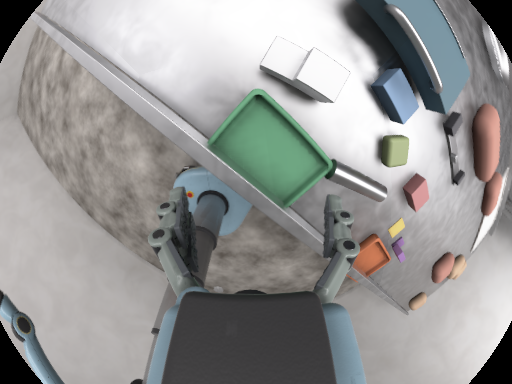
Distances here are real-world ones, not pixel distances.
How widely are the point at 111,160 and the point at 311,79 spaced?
1628 mm

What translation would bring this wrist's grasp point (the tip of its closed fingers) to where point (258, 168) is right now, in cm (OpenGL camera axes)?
(0.3, 4.8, -11.4)

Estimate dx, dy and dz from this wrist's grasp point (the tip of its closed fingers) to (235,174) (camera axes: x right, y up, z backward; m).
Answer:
(-0.029, 0.035, -0.084)

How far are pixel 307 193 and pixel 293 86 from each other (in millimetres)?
175

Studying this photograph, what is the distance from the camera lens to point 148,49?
0.165m

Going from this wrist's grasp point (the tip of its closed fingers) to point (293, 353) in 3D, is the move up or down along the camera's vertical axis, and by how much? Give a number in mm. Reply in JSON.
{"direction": "down", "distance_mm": 16}

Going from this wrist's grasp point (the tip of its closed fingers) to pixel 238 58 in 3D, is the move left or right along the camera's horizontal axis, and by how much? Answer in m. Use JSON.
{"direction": "left", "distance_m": 0.025}

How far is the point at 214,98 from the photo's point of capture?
0.214 metres

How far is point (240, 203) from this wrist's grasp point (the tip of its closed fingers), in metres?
0.854

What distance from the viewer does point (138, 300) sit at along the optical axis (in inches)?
52.44

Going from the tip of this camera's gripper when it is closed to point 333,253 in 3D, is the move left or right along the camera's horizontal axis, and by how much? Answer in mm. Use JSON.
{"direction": "right", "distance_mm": 49}

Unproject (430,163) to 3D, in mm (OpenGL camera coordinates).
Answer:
(402, 66, -248)

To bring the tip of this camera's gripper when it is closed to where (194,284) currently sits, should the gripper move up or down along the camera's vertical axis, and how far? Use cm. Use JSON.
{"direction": "down", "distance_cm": 2.8}

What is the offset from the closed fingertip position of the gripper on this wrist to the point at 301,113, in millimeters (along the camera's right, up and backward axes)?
(64, 125, -79)

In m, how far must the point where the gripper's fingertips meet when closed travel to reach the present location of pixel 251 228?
1.315

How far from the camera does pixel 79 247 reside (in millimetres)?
1124

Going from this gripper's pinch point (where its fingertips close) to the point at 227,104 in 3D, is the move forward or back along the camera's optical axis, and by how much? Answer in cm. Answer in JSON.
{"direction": "forward", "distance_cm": 7.4}

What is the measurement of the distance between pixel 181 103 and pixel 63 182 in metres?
2.553

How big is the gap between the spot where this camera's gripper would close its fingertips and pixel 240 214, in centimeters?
90.0

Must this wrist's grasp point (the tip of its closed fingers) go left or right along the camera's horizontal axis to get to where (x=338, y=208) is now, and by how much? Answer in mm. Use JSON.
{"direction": "right", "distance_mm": 61}
